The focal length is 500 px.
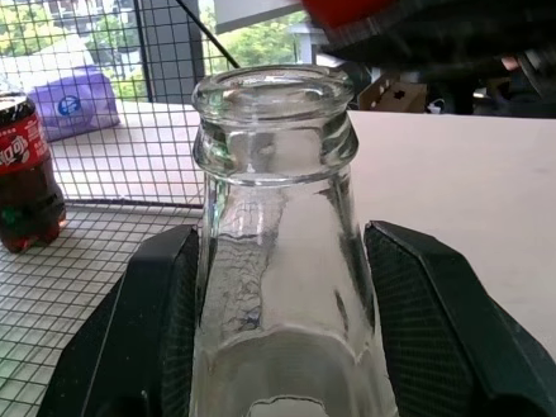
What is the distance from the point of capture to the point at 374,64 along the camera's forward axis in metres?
0.137

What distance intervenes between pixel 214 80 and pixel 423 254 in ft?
0.154

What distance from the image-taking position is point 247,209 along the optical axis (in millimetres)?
88

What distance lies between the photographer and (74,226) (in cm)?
38.9

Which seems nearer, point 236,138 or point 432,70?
point 236,138

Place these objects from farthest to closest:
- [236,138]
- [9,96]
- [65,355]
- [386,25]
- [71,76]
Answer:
[71,76]
[9,96]
[386,25]
[236,138]
[65,355]

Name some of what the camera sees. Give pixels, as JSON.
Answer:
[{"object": "glass bottle", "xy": [272, 104]}]

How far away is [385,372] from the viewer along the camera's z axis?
97mm

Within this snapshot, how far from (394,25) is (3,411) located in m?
0.241

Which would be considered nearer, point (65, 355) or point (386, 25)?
point (65, 355)

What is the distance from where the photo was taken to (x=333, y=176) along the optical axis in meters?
0.087

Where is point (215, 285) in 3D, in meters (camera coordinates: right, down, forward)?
(-0.012, 0.014, 0.093)

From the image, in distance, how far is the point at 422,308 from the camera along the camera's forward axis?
77mm

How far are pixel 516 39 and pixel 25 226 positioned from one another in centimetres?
32.6

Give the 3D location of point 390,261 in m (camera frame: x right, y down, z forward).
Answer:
(0.021, 0.010, 0.094)

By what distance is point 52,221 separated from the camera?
359mm

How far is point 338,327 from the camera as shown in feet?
0.292

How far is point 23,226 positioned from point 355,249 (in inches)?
12.61
